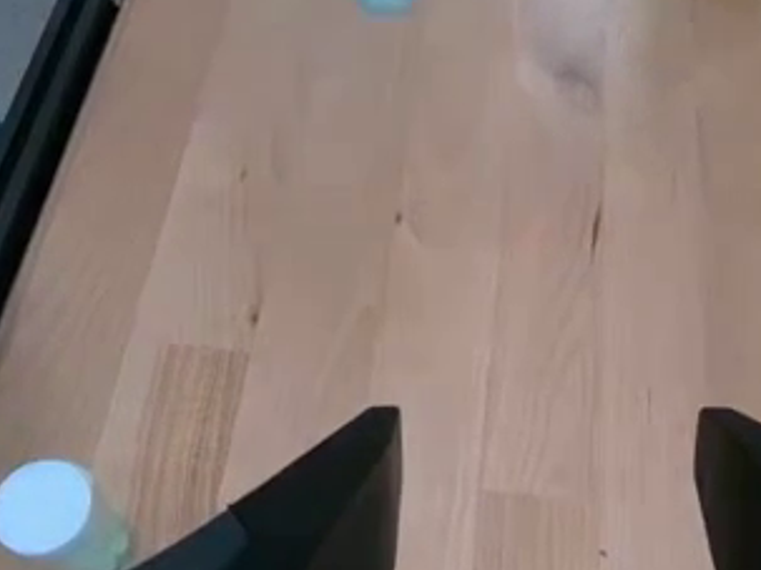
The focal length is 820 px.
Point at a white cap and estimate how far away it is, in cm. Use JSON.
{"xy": [46, 493], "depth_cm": 23.0}
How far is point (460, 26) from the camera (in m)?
0.415
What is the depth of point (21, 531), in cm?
22.5
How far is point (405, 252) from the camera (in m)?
0.353
